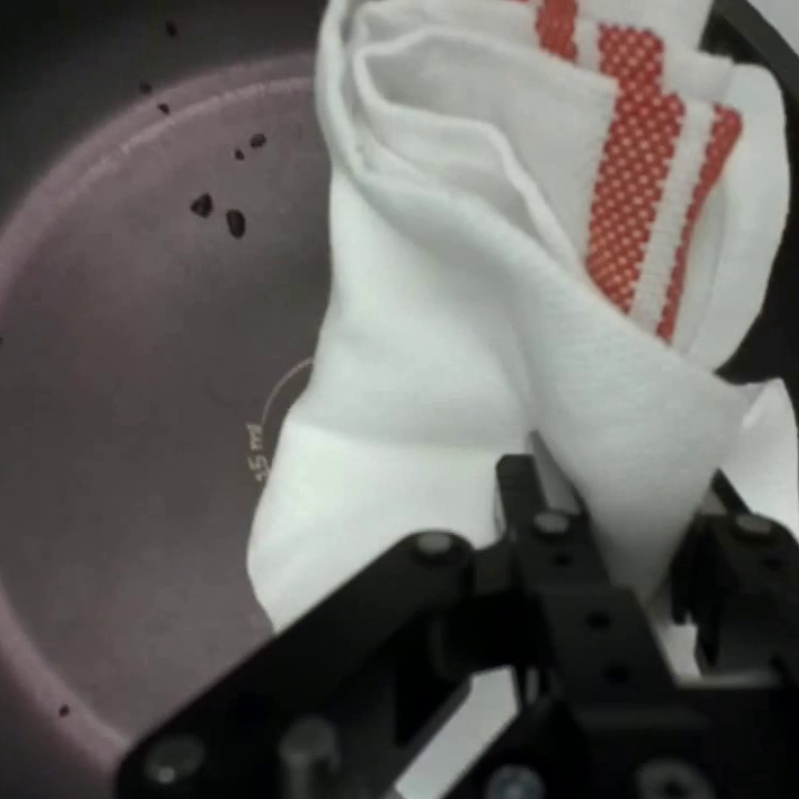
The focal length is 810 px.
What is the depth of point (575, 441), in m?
0.15
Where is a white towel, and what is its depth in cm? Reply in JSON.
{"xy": [560, 170], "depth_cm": 15.6}
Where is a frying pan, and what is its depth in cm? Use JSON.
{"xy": [32, 334], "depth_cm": 25.8}
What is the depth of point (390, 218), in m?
0.15
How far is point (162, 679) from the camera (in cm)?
26.0
